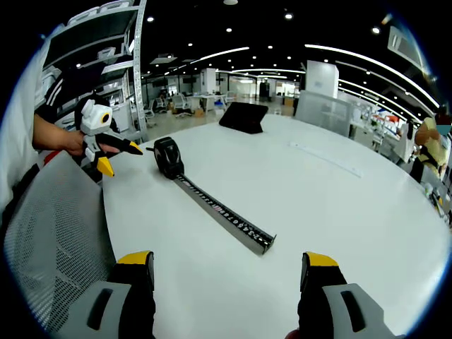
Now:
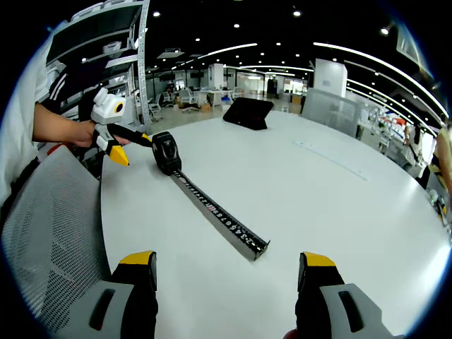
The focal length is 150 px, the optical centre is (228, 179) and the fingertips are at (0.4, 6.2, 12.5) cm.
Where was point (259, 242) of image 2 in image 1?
[266, 237]
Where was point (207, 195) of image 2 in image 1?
[213, 197]
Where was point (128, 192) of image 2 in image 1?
[131, 196]
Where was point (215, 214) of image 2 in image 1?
[222, 214]
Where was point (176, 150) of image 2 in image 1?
[179, 155]
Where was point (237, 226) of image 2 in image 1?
[244, 224]
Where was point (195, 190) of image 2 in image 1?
[200, 192]
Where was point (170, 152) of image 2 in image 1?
[173, 156]
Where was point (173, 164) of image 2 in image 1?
[176, 168]
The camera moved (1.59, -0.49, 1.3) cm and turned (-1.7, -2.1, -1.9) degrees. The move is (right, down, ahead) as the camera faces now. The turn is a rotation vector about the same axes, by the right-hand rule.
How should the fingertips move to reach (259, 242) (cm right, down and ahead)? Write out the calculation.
Same point in image 1: (266, 237)
Lens distortion: small
With the camera's turn undone = (266, 237) rotated by (1.7, 2.1, 1.9) degrees = (270, 234)
Disparity in x = 270 - 259 = 11 px
Pixels from centre = 270 - 228 = 42 px
Depth = (focal length · move right - pixels from centre · move ahead) / disparity = (150 · 1.59 - 42 · 1.3) / 11 = (238.5 - 54.6) / 11 = 183.9 / 11 = 16.7 cm
Right of the camera ≈ 3.8 cm
Down from the camera ≈ 7.5 cm
Offset = (right, down, depth) - fingertips = (3.8, 7.5, 16.7) - (0.4, 6.2, 12.5) = (3.4, 1.3, 4.2) cm
Between the fingers? no
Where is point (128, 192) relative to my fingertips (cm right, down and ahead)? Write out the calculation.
Same point in image 1: (131, 196)
Lens distortion: too large to triangulate
Estimated depth ≈ 26.5 cm
Right of the camera ≈ -21.1 cm
Down from the camera ≈ 2.6 cm
Offset = (right, down, depth) - fingertips = (-21.1, 2.6, 26.5) - (0.4, 6.2, 12.5) = (-21.5, -3.6, 14.0) cm
Between the fingers? no
